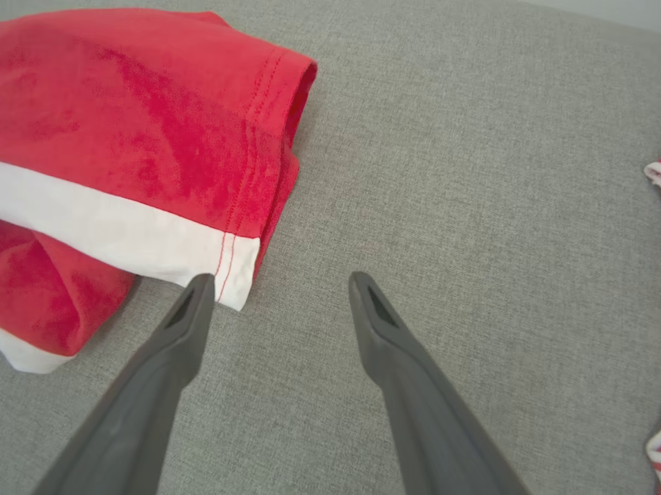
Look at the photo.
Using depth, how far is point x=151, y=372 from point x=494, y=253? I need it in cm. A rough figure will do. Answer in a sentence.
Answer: Taking depth into account, point x=151, y=372 and point x=494, y=253 are 16 cm apart.
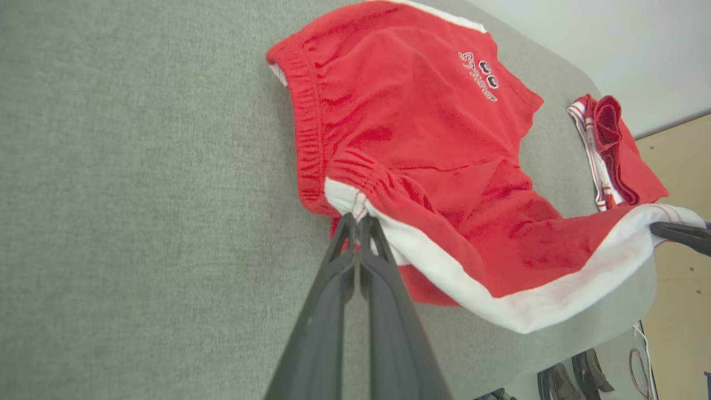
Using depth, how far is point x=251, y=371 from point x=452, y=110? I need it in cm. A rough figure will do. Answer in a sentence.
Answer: Taking depth into account, point x=251, y=371 and point x=452, y=110 are 22 cm apart.
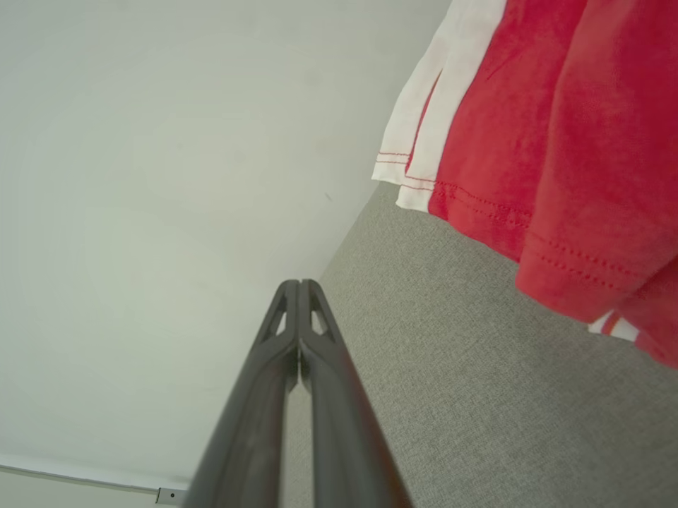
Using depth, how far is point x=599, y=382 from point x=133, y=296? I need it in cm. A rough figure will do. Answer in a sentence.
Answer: Taking depth into account, point x=599, y=382 and point x=133, y=296 are 68 cm apart.
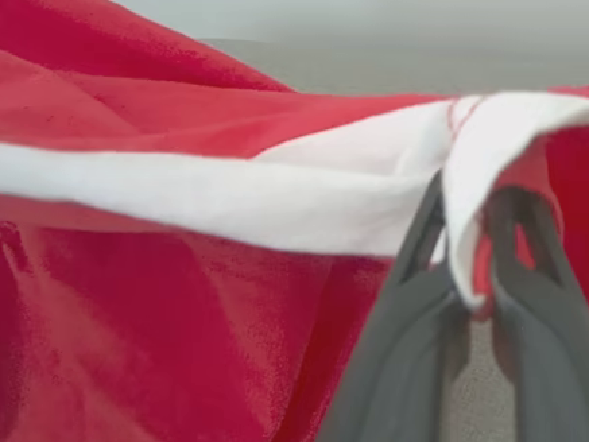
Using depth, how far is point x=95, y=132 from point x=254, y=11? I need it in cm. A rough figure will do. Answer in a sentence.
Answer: Taking depth into account, point x=95, y=132 and point x=254, y=11 are 63 cm apart.
